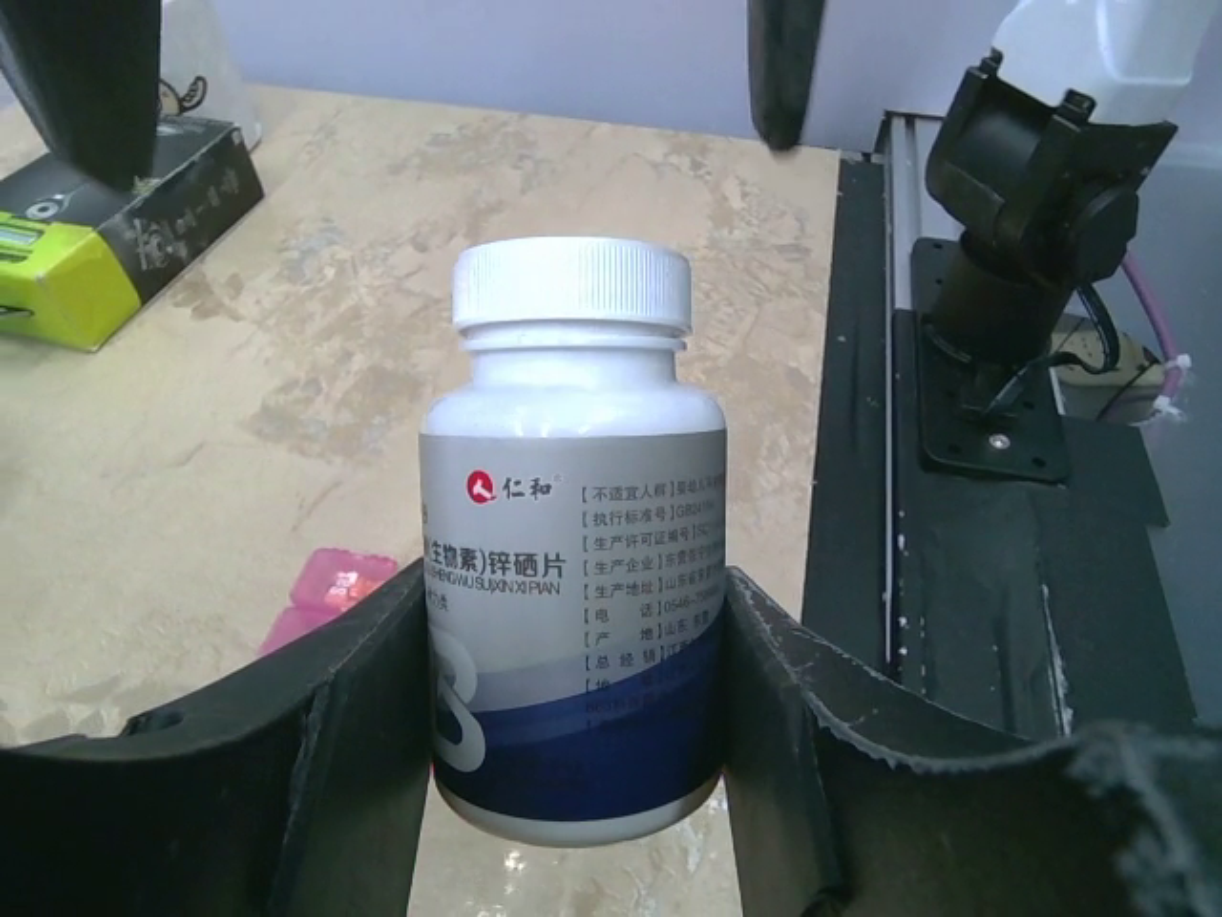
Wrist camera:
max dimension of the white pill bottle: 88 millimetres.
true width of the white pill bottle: 47 millimetres.
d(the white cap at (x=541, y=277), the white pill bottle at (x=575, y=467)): 28 millimetres.
